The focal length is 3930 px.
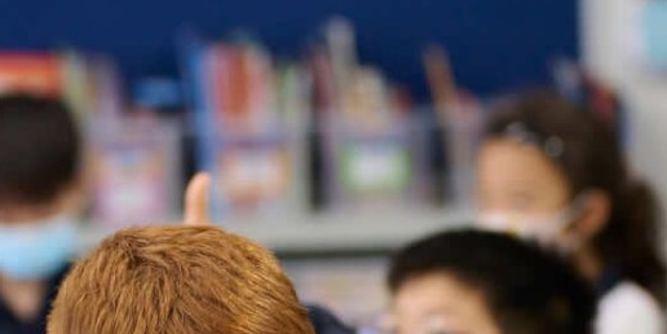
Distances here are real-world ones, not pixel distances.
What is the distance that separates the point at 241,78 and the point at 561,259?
15.6 ft

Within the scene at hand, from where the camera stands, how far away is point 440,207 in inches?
376

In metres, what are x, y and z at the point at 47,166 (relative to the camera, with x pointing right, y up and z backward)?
(-0.44, 0.00, -6.05)

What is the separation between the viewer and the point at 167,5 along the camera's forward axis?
986cm

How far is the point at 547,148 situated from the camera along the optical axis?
631cm

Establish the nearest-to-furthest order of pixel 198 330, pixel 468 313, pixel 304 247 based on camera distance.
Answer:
pixel 198 330 < pixel 468 313 < pixel 304 247

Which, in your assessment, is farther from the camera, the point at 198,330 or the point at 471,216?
the point at 471,216

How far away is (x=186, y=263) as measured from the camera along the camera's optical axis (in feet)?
7.28

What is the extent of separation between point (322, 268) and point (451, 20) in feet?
3.79

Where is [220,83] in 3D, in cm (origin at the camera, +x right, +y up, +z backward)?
(-27, 20, -929)

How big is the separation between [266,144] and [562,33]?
1.07 meters

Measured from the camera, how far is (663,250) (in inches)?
384

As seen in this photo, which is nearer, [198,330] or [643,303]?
[198,330]

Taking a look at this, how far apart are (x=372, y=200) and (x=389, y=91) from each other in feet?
1.68

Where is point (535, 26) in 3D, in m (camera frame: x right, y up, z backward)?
(0.51, 0.35, -9.92)

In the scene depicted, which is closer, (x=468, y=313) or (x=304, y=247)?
(x=468, y=313)

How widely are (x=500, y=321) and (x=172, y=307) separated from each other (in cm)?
205

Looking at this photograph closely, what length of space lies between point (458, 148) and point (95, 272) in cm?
723

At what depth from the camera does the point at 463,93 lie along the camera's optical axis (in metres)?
9.91

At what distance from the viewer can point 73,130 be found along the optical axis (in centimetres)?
621

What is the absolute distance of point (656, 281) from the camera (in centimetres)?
622

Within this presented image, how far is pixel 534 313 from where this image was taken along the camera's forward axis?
430 cm

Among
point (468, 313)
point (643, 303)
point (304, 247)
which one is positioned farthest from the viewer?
point (304, 247)
